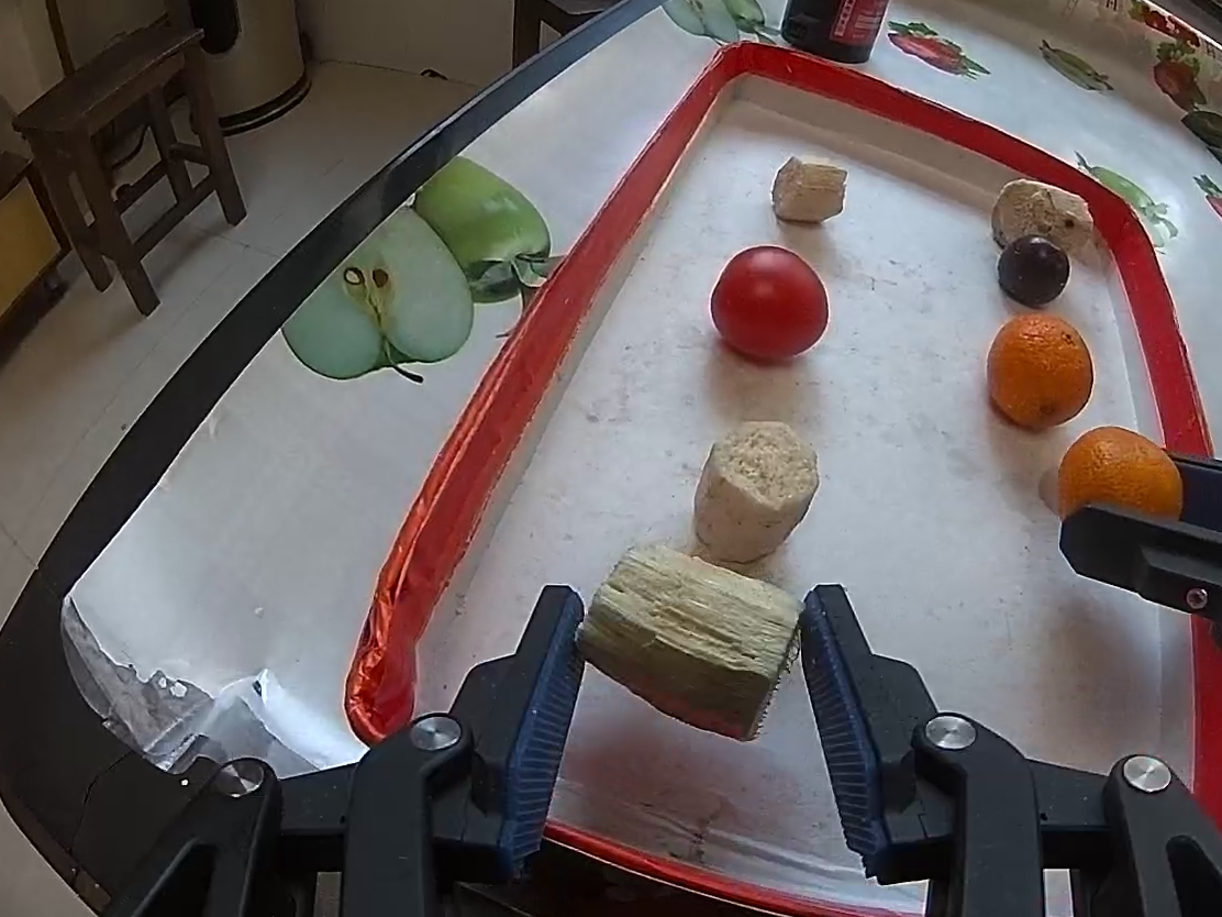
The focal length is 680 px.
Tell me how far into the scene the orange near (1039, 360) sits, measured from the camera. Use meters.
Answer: 0.182 meters
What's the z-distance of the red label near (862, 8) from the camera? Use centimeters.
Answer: 32.0 centimeters
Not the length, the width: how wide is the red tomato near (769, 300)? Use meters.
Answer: 0.033 meters
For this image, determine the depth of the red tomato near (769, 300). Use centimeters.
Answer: 17.8 centimeters
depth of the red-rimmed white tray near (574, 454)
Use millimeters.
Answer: 168 millimeters
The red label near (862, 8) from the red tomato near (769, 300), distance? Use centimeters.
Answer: 25.8 centimeters
